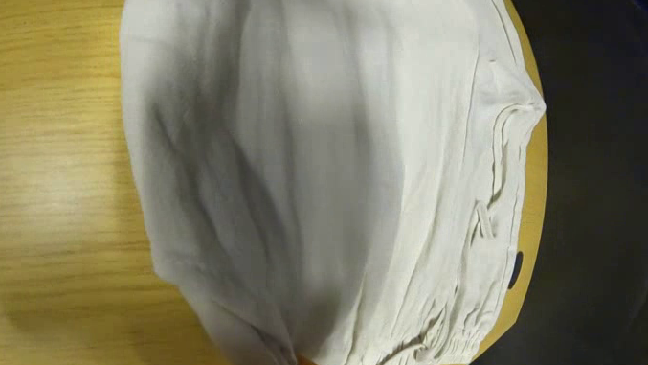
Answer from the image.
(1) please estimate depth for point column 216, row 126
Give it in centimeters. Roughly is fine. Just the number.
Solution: 10
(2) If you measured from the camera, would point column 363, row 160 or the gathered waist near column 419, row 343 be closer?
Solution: point column 363, row 160
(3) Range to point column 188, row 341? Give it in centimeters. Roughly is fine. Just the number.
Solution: 10
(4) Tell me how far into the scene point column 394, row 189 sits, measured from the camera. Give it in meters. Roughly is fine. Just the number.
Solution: 0.15
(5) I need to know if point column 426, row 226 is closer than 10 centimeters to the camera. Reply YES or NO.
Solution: NO
